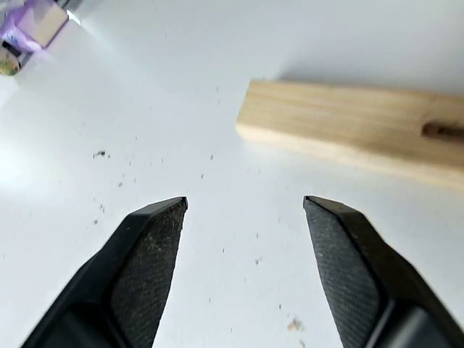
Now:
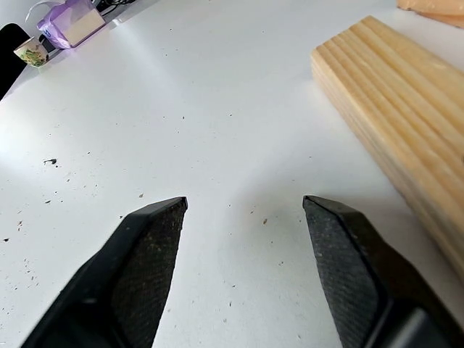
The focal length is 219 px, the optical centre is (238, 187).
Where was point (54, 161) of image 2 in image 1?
[97, 157]
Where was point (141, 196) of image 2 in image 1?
[204, 162]
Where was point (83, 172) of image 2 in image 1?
[135, 158]
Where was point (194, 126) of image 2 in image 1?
[226, 94]
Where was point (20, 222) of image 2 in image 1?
[95, 212]
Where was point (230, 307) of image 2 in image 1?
hidden
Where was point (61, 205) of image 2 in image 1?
[129, 188]
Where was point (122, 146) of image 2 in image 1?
[162, 127]
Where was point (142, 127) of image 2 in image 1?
[174, 107]
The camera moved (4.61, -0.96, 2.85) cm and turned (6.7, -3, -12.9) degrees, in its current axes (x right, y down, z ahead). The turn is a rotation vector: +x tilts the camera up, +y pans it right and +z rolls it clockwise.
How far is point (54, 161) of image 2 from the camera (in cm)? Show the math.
In image 1: (97, 157)
Lens distortion: small
Without the rotation = (97, 157) rotated by (-6.7, 3, 12.9) degrees = (122, 155)
Disparity in x = 122 − 54 = 68 px
Pixels from centre = 122 − 238 = -116 px
Depth = (focal length × move right − pixels from centre × move ahead) / disparity = (219 × 4.61 − (-116) × 2.85) / 68 = (1009.59 − (-330.6)) / 68 = 1340.19 / 68 = 19.7 cm
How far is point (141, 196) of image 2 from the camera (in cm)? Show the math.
In image 1: (204, 162)
Lens distortion: small
Without the rotation = (204, 162) rotated by (-6.7, 3, 12.9) degrees = (219, 182)
Disparity in x = 219 − 141 = 78 px
Pixels from centre = 219 − 238 = -19 px
Depth = (focal length × move right − pixels from centre × move ahead) / disparity = (219 × 4.61 − (-19) × 2.85) / 78 = (1009.59 − (-54.15)) / 78 = 1063.74 / 78 = 13.6 cm
